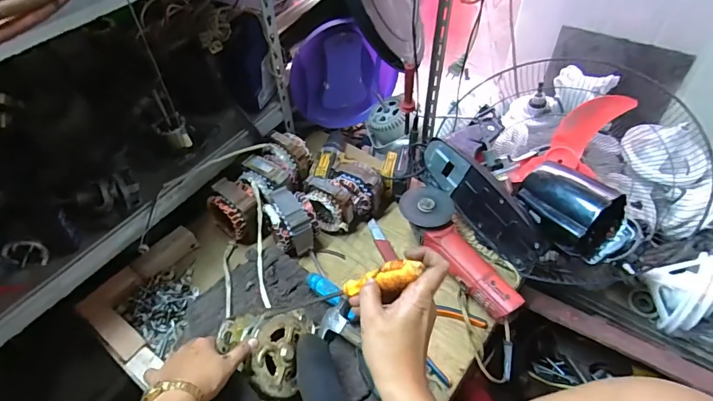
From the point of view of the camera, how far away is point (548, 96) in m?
1.008

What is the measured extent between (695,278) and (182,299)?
3.066 feet

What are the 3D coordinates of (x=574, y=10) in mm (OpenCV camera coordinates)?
(585, -510, 1130)

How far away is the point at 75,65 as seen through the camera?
856 millimetres

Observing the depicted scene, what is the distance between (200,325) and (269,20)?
23.83 inches

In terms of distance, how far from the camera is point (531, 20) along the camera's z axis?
1201 millimetres

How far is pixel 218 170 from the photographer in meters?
0.911

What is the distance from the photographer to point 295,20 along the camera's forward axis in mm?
1004

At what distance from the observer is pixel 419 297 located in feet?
1.242

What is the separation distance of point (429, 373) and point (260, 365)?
0.899 ft

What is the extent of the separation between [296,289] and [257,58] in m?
0.492

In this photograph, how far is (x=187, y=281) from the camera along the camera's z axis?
79.9 cm

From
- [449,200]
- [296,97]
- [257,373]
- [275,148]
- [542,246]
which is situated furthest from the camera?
[296,97]

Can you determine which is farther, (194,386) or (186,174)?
(186,174)

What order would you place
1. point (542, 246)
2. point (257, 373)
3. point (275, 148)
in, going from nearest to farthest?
point (257, 373)
point (542, 246)
point (275, 148)

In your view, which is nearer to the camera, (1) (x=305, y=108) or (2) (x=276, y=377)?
(2) (x=276, y=377)

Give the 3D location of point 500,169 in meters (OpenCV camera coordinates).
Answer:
(0.275, -0.059, 0.806)

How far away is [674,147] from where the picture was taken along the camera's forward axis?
85.2 cm

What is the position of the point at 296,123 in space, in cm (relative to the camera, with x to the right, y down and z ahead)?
(-15.6, -20.0, 110.1)

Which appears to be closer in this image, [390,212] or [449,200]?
[449,200]

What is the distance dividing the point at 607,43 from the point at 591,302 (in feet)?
1.926

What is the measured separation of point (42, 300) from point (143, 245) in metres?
0.172

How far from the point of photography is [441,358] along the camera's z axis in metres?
0.673
